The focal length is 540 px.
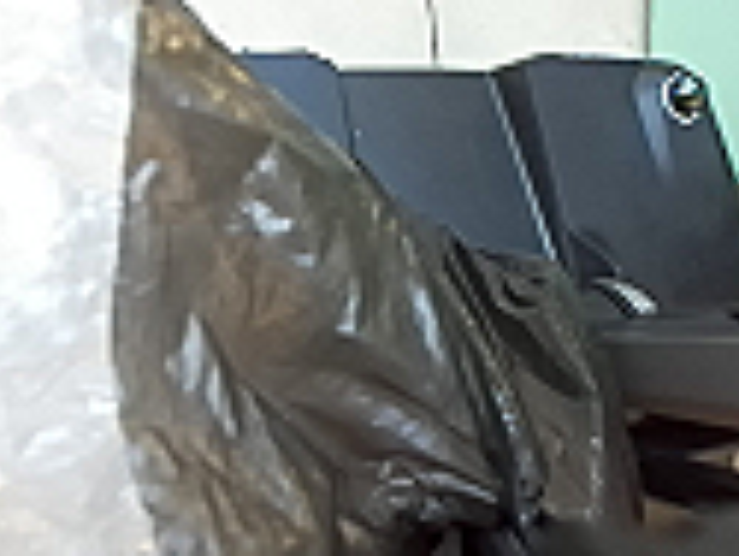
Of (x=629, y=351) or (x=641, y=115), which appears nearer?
(x=629, y=351)

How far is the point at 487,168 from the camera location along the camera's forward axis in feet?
1.728

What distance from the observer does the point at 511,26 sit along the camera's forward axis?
862 mm

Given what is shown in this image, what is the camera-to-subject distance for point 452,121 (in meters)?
0.535

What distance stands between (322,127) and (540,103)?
22.2 centimetres

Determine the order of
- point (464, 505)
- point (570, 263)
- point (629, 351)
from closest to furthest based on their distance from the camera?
point (464, 505), point (629, 351), point (570, 263)

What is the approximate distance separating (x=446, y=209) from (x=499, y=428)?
15.40 inches

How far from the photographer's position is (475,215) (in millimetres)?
506

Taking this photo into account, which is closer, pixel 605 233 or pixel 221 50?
pixel 221 50

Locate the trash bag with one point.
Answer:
(286, 310)

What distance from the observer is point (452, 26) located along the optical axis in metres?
0.838

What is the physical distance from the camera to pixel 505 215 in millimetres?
514

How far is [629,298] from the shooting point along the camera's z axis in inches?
15.93

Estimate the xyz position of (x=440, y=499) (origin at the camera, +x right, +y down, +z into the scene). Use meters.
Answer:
(0.016, 0.049, 0.117)

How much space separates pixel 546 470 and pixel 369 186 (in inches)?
3.33

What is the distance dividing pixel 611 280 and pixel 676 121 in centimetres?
22.9

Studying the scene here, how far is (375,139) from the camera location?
1.665 ft

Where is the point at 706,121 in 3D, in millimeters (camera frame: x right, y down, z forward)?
(368, -171, 568)
